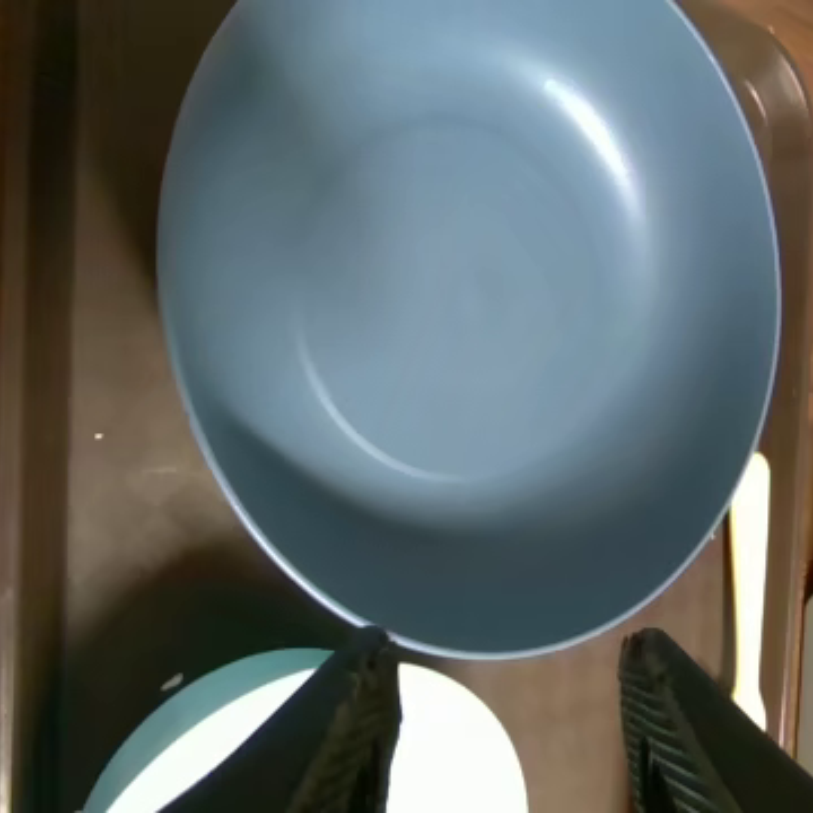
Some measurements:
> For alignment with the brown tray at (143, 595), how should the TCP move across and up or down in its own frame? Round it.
9 centimetres left / 6 centimetres down
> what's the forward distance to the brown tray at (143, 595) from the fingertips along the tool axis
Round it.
8 centimetres
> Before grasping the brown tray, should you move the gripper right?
nope
